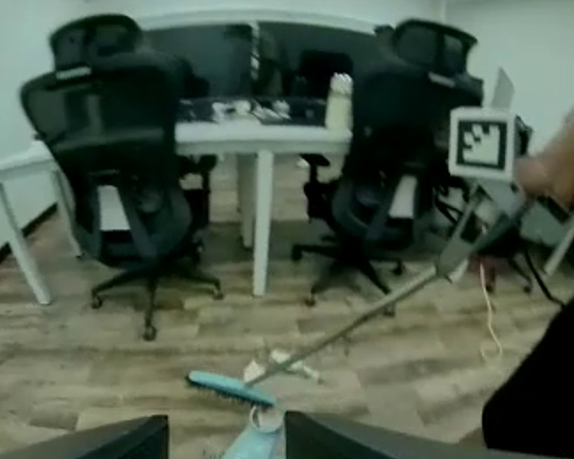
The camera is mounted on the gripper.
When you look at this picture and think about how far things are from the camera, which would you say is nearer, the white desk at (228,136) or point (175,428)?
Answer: That's point (175,428).
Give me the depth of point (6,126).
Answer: Approximately 1.391 m.
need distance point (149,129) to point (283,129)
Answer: I'd say 0.526 m.
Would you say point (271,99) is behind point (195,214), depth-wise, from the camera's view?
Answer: Yes
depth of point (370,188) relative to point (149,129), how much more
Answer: About 0.372 m further away.
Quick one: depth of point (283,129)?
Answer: Maybe 1.050 m.
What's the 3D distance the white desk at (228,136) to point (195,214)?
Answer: approx 0.350 m
